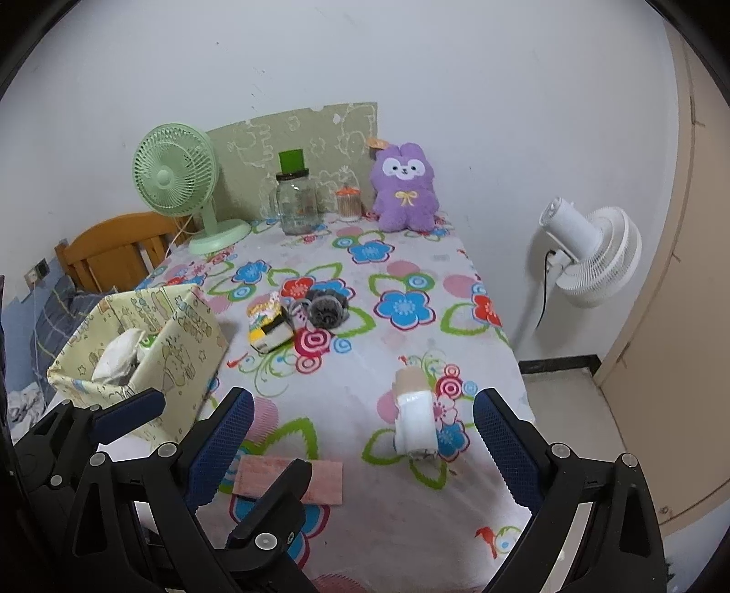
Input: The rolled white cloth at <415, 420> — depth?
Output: 0.225 meters
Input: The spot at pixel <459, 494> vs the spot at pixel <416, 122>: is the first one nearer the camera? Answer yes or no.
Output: yes
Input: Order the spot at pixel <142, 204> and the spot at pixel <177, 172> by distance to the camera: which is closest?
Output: the spot at pixel <177, 172>
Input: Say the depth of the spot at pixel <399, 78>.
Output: 0.474 meters
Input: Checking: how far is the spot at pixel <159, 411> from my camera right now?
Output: 0.133 meters
